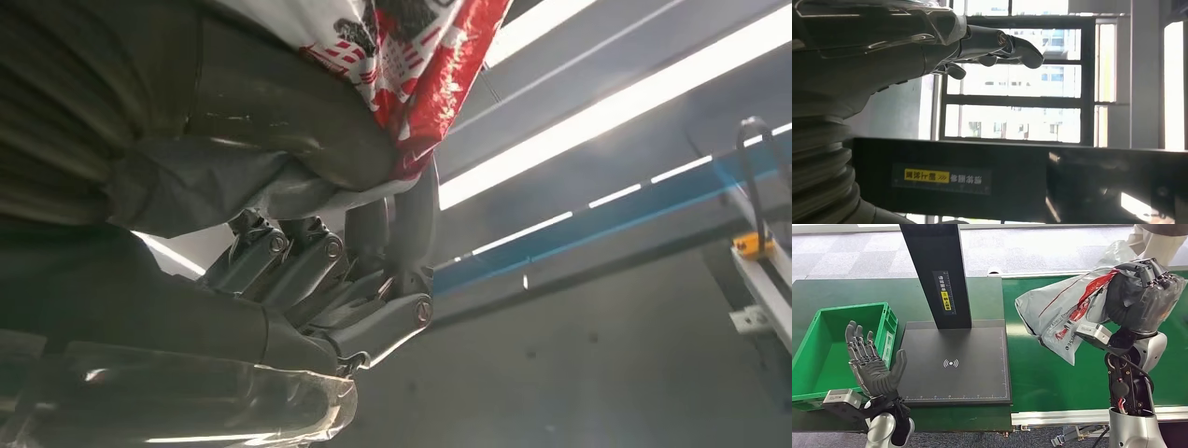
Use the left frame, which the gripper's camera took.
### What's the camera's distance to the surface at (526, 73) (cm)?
236.6 cm

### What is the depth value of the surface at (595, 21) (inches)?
83.3 in

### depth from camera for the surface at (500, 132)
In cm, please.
251.9 cm

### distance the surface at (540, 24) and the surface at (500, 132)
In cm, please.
63.3 cm

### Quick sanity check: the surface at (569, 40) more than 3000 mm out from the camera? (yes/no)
No

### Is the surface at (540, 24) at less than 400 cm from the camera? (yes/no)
Yes

